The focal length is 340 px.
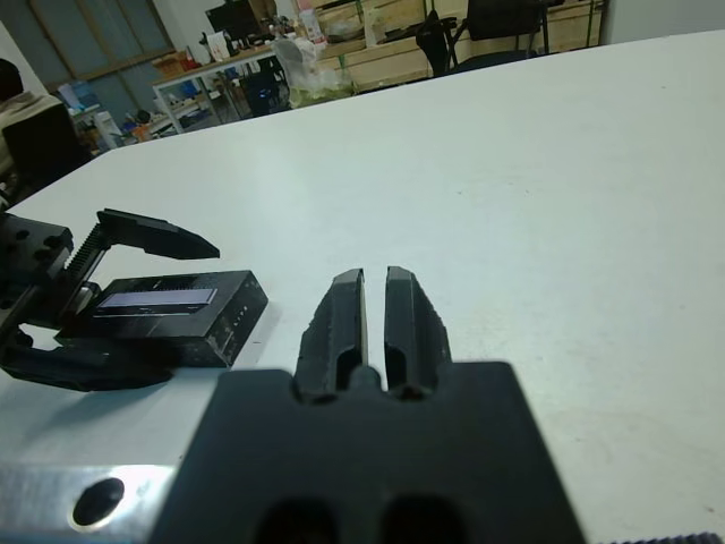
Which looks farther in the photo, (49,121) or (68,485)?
(49,121)

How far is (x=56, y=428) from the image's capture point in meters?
0.18

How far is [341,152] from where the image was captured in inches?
15.87

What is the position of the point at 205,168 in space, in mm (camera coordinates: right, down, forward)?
(-246, -178, 489)

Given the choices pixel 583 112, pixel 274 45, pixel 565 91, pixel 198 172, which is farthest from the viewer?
pixel 274 45

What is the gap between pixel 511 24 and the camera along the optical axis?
6.224ft

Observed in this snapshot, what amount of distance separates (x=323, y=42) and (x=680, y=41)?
2.79 m

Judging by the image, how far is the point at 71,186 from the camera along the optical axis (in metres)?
0.61

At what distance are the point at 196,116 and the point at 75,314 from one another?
4.76 m

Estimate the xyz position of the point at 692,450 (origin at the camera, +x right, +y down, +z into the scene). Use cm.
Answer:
(10.5, 5.3, 10.8)

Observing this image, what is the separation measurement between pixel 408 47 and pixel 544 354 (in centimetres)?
262.2

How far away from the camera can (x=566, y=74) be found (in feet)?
1.39

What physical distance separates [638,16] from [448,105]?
240.3 centimetres

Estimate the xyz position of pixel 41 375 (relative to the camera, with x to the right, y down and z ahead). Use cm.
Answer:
(-17.3, 4.4, 17.0)

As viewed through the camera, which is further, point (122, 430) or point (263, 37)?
point (263, 37)

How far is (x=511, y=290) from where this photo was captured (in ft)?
0.59

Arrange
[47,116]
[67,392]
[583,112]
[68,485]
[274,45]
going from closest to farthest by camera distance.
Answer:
[68,485]
[67,392]
[583,112]
[47,116]
[274,45]

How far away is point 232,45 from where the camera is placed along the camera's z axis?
3.24m

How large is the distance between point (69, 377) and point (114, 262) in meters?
0.19

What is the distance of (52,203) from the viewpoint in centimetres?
55.5

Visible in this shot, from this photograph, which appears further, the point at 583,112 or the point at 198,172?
the point at 198,172

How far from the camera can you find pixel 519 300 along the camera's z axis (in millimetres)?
172

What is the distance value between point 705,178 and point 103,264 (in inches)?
19.35
